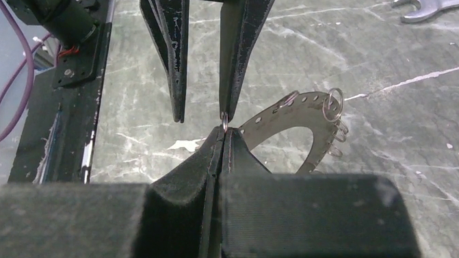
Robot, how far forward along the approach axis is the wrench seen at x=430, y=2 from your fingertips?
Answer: The wrench seen at x=430, y=2 is 19.9 centimeters ahead.
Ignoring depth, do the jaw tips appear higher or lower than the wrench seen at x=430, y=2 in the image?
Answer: The jaw tips are lower in the image.
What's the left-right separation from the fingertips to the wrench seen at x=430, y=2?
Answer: 21.0 centimeters right.
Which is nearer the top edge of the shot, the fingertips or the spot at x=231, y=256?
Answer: The fingertips are closer to the top edge than the spot at x=231, y=256.
